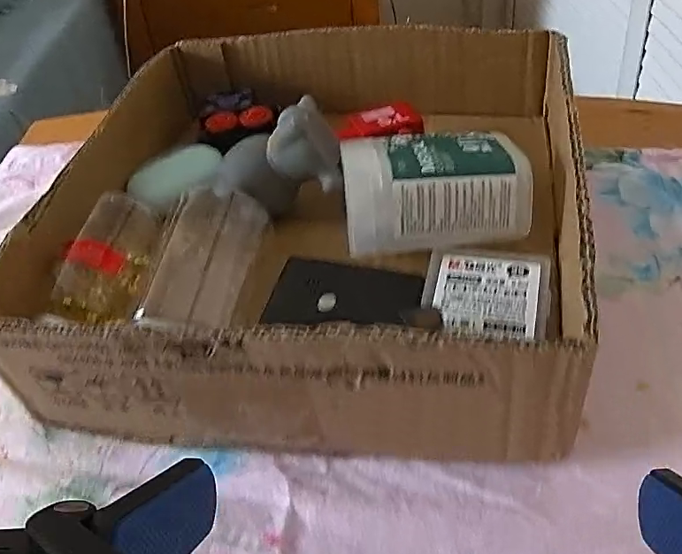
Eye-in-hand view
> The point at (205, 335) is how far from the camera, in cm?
21.9 cm
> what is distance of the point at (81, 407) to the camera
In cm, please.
26.8 cm
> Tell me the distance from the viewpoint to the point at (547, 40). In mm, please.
363 mm
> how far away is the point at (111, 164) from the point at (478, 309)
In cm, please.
21.9 cm
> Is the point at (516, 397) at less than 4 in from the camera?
No
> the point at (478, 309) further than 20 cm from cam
Yes
